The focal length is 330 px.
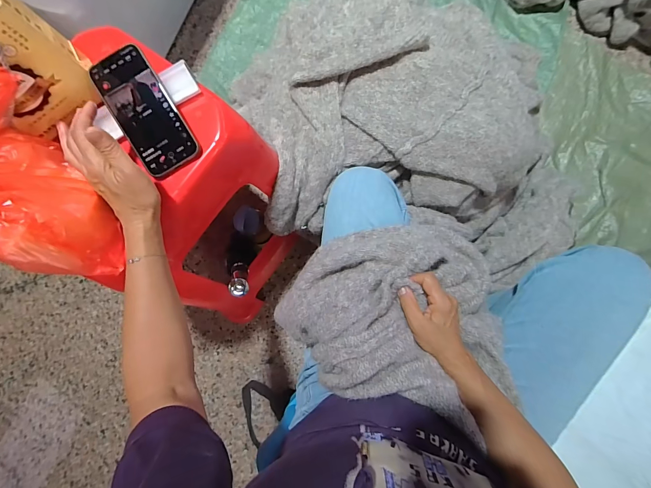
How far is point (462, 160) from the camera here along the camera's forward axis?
1.959ft

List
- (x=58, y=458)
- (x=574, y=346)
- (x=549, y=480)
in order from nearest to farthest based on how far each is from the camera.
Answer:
1. (x=549, y=480)
2. (x=574, y=346)
3. (x=58, y=458)

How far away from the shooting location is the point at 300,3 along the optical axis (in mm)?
708

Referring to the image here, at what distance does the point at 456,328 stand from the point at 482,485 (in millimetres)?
181

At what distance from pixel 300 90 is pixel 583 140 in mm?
733

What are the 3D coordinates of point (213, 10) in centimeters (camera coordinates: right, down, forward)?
(-35.2, -73.3, 103.5)

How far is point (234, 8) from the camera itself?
1017mm

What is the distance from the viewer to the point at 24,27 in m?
0.353

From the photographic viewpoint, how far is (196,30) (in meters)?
1.024

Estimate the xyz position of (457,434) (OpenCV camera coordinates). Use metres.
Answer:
(0.159, 0.230, 0.399)

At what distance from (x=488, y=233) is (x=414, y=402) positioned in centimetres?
50.7

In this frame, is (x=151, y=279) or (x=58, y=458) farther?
(x=58, y=458)

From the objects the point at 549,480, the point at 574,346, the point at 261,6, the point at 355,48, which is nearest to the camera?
the point at 549,480

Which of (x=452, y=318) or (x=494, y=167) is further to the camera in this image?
(x=494, y=167)

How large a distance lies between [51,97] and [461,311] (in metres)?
0.639

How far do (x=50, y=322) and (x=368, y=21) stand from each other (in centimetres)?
109.8

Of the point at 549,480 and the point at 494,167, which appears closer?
the point at 549,480

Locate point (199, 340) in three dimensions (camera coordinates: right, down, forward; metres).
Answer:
(-0.336, 0.260, 0.884)

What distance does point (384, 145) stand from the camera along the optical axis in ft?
1.962

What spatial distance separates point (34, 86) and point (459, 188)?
652 millimetres

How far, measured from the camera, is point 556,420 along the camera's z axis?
1.531 feet

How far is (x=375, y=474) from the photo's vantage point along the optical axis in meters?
0.292

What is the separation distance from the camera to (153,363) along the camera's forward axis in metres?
0.368
